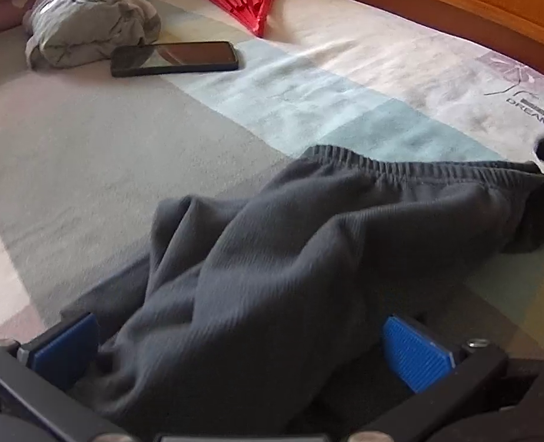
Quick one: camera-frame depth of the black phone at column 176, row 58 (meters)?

0.520 meters

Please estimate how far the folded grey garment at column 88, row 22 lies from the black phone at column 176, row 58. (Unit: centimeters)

12.9 centimeters

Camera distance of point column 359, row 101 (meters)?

0.468 meters

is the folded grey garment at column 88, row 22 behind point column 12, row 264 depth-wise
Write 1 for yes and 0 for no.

1

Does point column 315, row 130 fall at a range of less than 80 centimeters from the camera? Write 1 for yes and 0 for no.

1

